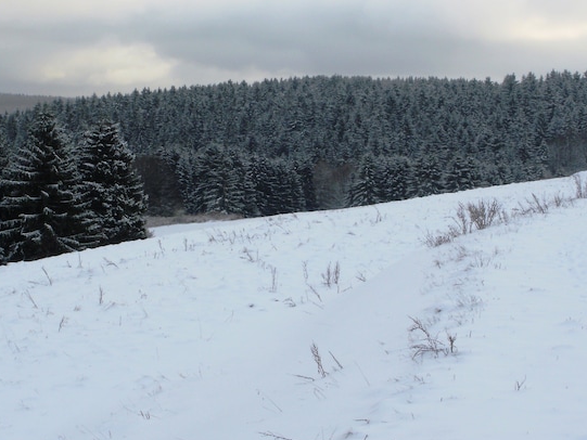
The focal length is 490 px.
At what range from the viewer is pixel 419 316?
633 centimetres

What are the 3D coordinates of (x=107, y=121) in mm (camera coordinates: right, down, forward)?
(-10189, -5394, 26108)

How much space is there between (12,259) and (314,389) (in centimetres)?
2320

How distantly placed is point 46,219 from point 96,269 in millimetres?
14195

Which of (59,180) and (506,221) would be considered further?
(59,180)

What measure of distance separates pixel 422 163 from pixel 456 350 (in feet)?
257

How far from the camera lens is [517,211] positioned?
47.6ft

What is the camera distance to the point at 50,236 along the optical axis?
23129 millimetres

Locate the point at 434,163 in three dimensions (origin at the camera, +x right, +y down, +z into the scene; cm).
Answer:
(2242, -917, 8017)

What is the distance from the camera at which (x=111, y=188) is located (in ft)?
85.4

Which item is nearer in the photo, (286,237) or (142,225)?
(286,237)

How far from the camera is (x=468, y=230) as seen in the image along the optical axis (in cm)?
1253

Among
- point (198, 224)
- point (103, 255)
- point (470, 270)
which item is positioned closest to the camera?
point (470, 270)

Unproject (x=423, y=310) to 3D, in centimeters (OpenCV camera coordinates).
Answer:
(167, 116, 654)

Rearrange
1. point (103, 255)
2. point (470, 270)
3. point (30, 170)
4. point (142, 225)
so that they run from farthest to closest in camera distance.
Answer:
point (142, 225), point (30, 170), point (103, 255), point (470, 270)

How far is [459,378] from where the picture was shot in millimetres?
4261

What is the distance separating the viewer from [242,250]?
39.1 ft

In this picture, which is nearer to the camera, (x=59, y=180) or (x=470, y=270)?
(x=470, y=270)

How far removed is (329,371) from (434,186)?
76209 millimetres

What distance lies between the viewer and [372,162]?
3149 inches

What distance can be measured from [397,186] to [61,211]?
62528mm

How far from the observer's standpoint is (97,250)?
1404cm

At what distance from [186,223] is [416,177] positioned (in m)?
43.3
